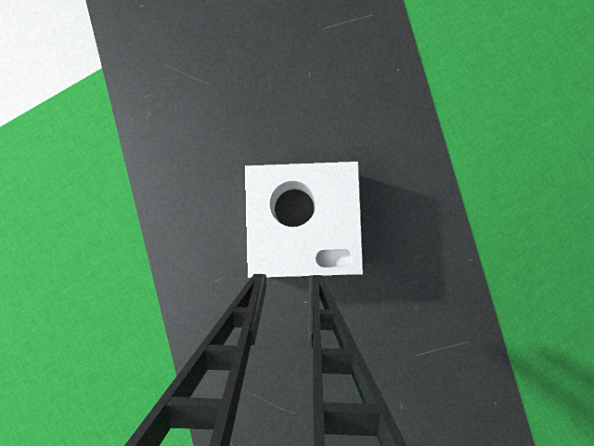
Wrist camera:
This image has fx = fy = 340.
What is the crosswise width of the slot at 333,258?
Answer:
1 cm
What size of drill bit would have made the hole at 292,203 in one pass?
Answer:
3 cm
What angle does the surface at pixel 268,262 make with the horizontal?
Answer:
0 deg
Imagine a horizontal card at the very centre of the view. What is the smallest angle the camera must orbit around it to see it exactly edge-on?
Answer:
87 deg
